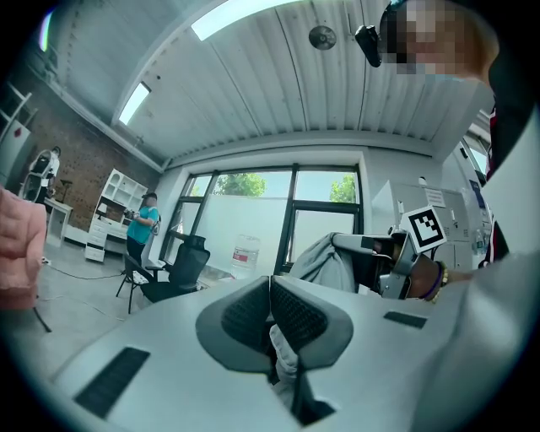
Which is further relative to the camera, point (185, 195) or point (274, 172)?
point (185, 195)

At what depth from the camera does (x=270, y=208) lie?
207.6 centimetres

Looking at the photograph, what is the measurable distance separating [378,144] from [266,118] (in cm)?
173.4

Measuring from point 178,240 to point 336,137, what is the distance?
3.780 metres

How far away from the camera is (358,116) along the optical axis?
131.6cm

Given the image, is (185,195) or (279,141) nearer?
(279,141)

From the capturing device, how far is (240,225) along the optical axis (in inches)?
85.08

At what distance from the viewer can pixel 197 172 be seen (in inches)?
122.07

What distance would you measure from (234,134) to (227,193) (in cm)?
116.5

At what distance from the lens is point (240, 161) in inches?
92.66

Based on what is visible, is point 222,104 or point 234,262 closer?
point 234,262

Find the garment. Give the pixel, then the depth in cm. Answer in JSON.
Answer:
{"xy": [325, 258], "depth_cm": 22.4}

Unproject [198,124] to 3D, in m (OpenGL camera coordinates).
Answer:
(-1.342, 1.696, -1.935)

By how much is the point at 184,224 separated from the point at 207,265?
1325 millimetres

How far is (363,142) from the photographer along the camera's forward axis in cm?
145.8

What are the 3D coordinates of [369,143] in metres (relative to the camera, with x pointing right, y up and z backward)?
(1.435, 1.028, -1.426)

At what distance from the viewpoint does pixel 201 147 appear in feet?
8.468

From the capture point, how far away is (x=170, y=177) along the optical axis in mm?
3076
